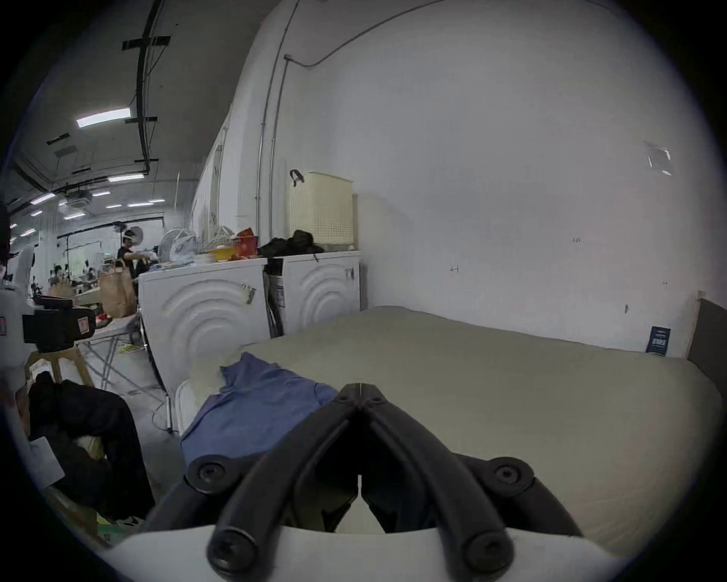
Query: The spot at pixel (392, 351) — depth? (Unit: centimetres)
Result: 74.8
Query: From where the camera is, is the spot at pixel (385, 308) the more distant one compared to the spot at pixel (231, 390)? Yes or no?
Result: yes
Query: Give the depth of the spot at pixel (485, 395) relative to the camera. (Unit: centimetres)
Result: 45.6
